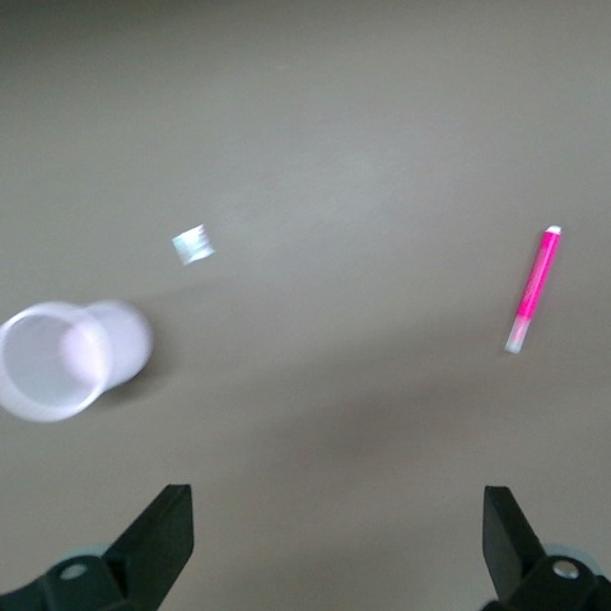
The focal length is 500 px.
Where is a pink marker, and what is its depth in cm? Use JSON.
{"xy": [549, 247], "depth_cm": 49.5}
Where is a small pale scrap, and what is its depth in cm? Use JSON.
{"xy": [192, 245], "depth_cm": 48.0}
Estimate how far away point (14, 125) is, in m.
0.459
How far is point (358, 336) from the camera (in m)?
0.500
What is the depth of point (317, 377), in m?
0.501
